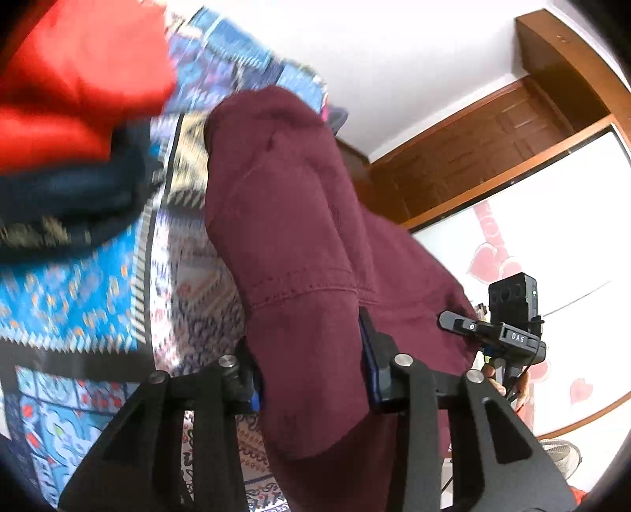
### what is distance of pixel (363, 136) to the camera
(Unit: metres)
1.92 meters

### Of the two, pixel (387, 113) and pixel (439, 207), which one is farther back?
pixel (387, 113)

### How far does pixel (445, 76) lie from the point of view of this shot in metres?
1.29 meters

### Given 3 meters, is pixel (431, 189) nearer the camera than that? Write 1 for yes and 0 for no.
1

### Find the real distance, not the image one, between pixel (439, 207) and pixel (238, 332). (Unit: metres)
1.26 meters

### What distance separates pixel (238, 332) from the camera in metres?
0.19 meters

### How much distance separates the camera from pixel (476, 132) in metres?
1.50 meters

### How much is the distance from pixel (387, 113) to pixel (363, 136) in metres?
0.32 meters

